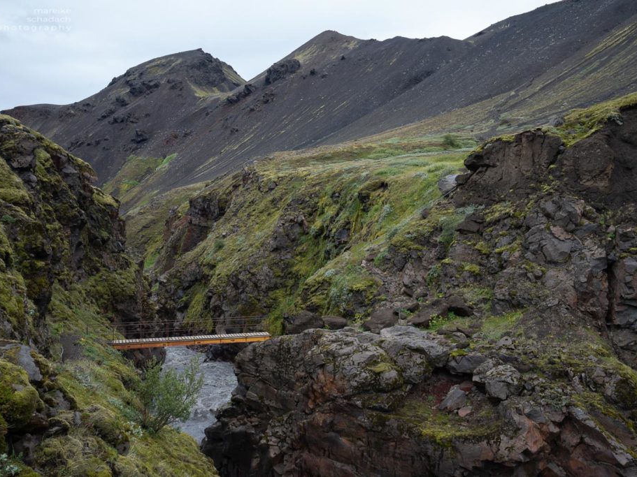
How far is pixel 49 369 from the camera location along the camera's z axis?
1004cm

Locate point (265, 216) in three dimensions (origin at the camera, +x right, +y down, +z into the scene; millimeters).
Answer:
(-4471, -1827, 43434)

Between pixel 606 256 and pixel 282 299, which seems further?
pixel 282 299

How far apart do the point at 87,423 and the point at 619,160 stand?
20241 millimetres

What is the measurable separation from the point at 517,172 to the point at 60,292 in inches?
847

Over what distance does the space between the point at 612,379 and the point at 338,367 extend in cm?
825

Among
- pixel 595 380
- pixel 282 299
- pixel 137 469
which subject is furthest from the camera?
pixel 282 299

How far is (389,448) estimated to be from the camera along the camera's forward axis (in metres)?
15.5

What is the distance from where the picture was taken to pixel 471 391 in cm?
1575

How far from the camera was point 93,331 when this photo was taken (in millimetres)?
23931

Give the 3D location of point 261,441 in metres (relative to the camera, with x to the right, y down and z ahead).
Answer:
(-2.13, 7.58, 19.18)

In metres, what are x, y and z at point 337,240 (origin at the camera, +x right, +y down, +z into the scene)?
(1.19, 0.13, 32.33)

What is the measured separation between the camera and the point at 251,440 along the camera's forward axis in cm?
2054

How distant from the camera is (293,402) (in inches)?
749

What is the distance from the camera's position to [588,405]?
14423 mm

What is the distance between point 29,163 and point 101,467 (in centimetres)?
1963

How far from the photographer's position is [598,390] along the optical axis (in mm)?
14843

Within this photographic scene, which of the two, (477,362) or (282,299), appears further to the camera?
(282,299)

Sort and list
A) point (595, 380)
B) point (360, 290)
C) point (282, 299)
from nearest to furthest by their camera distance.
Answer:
1. point (595, 380)
2. point (360, 290)
3. point (282, 299)

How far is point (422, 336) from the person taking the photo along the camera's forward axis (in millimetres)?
17889

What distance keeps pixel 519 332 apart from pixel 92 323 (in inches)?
752

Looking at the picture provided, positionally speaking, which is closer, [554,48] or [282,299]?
[282,299]

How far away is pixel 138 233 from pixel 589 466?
69372 millimetres
